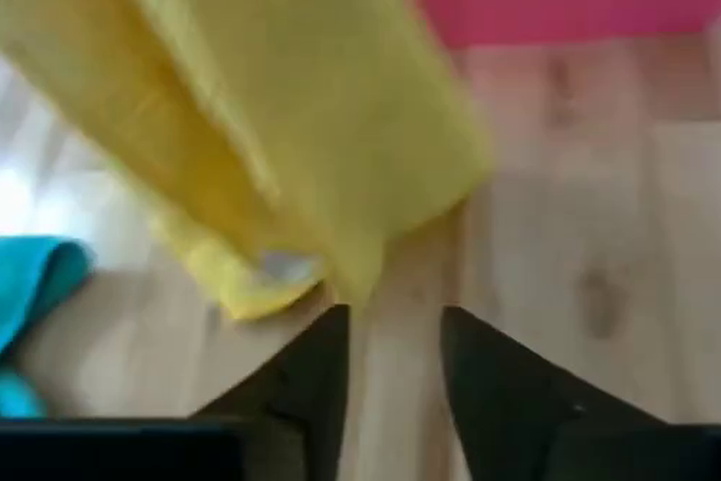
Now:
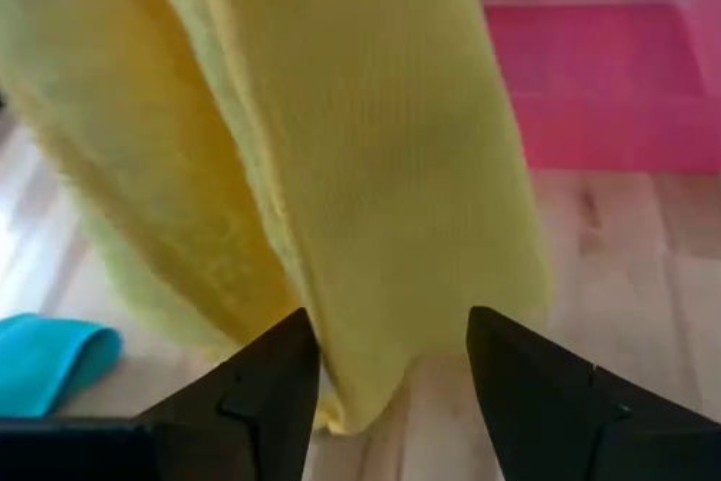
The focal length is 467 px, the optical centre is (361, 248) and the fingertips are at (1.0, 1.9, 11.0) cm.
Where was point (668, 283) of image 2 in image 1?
[643, 147]
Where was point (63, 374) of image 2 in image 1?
[34, 288]
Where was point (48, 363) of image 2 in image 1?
[18, 281]
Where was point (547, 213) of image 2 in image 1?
[518, 91]
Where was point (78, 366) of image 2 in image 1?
[47, 282]
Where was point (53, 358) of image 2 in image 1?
[22, 276]
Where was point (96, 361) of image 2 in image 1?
[66, 275]
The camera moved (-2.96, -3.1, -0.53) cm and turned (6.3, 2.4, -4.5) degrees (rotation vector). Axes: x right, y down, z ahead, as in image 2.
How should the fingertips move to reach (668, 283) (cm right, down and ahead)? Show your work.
Match in image 1: (643, 147)
Lens distortion: small
With the camera's turn undone = (643, 147) rotated by (-6.3, -2.4, 4.5) degrees = (618, 222)
Disparity in y = 222 - 283 = -61 px
Pixels from centre = 222 - 248 = -26 px
Depth = (focal length · move down - pixels from centre · move ahead) / disparity = (467 · (-3.1) - (-26) · (-0.53)) / (-61) = (-1447.7 - 13.78) / (-61) = -1461.48 / (-61) = 24.0 cm
Right of the camera ≈ 16.0 cm
Down from the camera ≈ 1.8 cm
From the fingertips = (right, down, depth) - fingertips = (16.0, 1.8, 24.0) - (1.0, 1.9, 11.0) = (15.0, -0.1, 13.0) cm
Between the fingers? no
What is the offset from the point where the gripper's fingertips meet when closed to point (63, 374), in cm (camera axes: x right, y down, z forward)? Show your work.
Match in image 1: (34, 288)
Lens distortion: small
With the camera's turn undone = (34, 288) rotated by (-6.3, -2.4, 4.5) degrees = (-5, 315)
Disparity in x = -5 - 63 = -68 px
Pixels from centre = -5 - 361 = -366 px
Depth = (focal length · move right - pixels from centre · move ahead) / disparity = (467 · (-2.96) - (-366) · (-0.53)) / (-68) = (-1382.32 - 193.98) / (-68) = -1576.3 / (-68) = 23.2 cm
Right of the camera ≈ -15.0 cm
Down from the camera ≈ 6.3 cm
From the fingertips = (right, down, depth) - fingertips = (-15.0, 6.3, 23.2) - (1.0, 1.9, 11.0) = (-16.0, 4.4, 12.2) cm
Between the fingers? no
